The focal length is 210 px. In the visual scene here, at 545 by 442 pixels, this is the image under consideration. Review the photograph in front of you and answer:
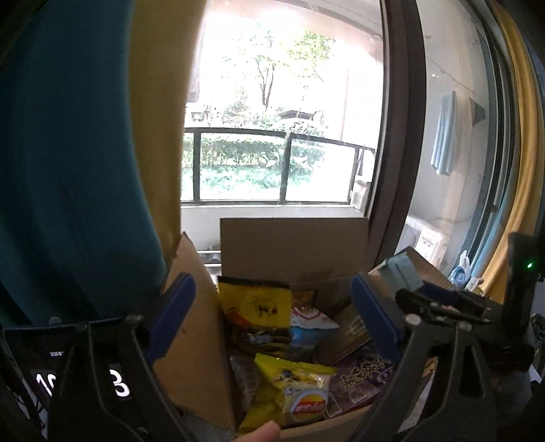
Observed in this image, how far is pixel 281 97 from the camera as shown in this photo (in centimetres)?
160.0

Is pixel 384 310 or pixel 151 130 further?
pixel 151 130

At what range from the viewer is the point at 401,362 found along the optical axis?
4.7cm

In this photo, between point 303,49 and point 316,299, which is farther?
point 303,49

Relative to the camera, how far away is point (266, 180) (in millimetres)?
1807

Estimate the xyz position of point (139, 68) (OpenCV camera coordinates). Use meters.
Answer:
(-0.085, -0.098, 0.087)

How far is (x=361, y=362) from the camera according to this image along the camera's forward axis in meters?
0.26

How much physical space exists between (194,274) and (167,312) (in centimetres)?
16.6

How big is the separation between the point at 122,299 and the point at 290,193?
1839 millimetres

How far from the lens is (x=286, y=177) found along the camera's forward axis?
72.89 inches

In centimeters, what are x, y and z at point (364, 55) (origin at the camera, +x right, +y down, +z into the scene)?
(97.6, -173.7, 151.1)

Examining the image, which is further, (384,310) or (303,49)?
(303,49)

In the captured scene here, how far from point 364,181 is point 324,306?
1.88 meters

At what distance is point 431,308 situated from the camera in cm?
13.2

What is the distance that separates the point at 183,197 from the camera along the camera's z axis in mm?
1610

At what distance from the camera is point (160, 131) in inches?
5.29

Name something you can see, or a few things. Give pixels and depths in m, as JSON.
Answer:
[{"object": "open brown cardboard box", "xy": [293, 248], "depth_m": 0.331}, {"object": "yellow-and-black snack pouch", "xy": [257, 318], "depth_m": 0.279}]

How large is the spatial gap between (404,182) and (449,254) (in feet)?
5.95
